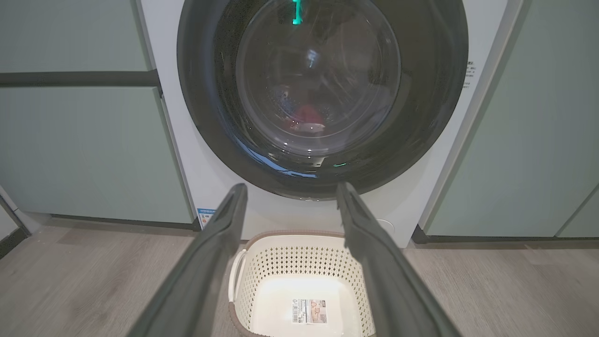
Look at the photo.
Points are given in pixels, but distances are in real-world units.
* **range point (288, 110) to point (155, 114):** 0.278 m
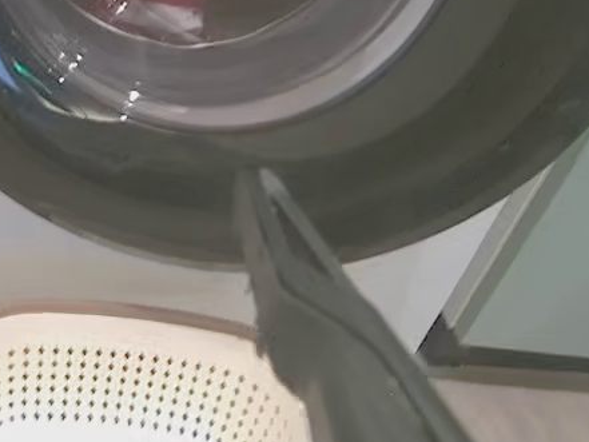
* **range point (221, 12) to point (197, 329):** 0.269 m
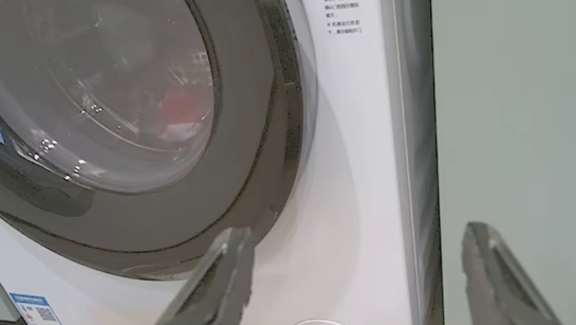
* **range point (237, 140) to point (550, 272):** 0.341 m
